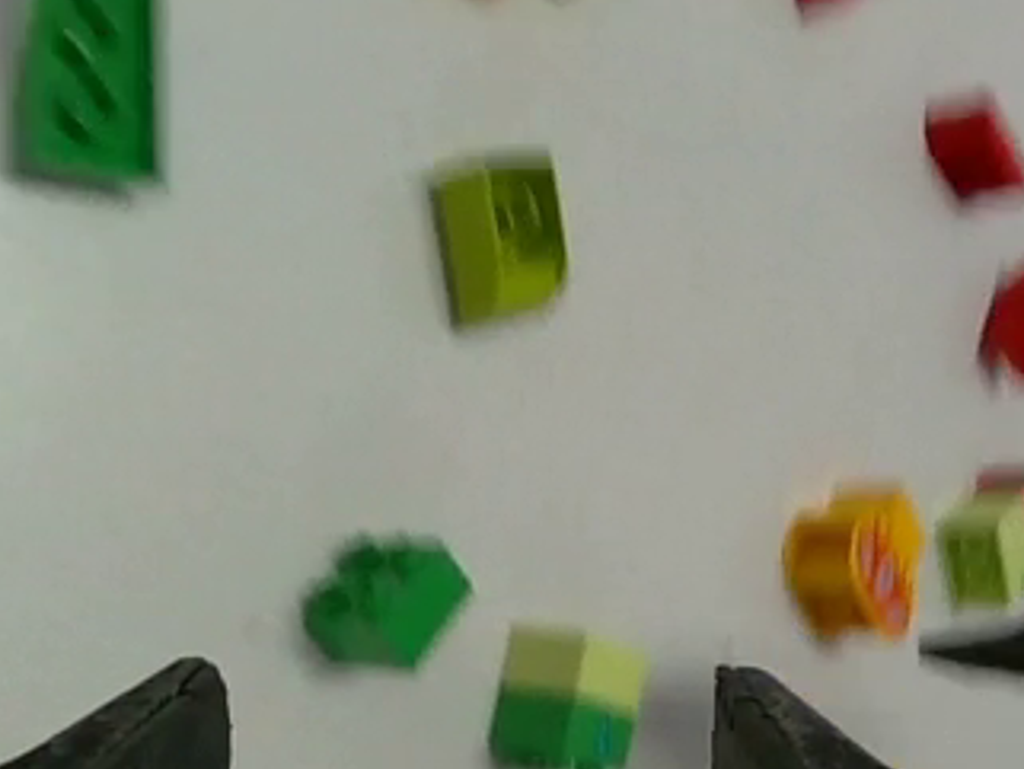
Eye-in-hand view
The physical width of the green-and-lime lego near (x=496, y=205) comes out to 38 millimetres.
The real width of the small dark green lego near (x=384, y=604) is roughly 35 millimetres.
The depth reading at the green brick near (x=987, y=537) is 604 millimetres.
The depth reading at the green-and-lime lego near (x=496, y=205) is 363 millimetres.
